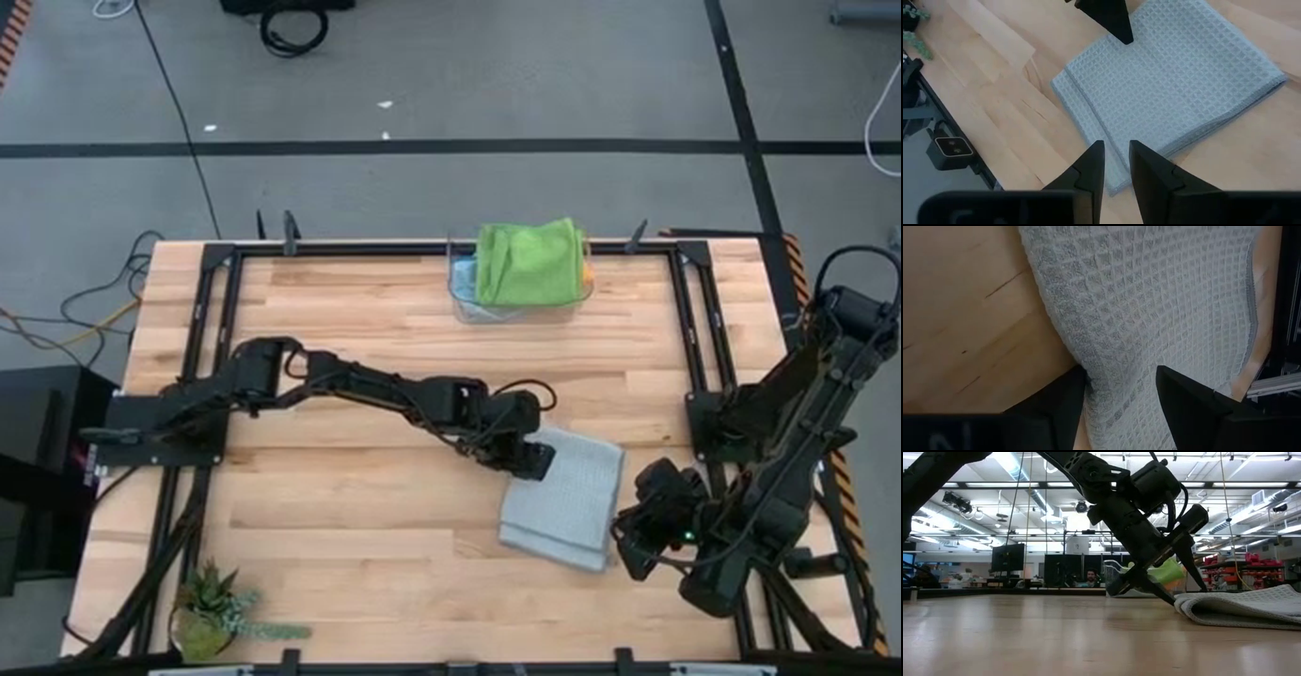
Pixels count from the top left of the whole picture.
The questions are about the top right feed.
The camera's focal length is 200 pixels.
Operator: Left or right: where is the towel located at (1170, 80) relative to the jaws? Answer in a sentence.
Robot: With respect to the fingers, the towel located at (1170, 80) is located on the right.
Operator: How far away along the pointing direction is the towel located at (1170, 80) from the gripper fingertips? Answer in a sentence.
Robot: In the pointing direction, the distance still to close between the jaws and the towel located at (1170, 80) is 14.0 cm.
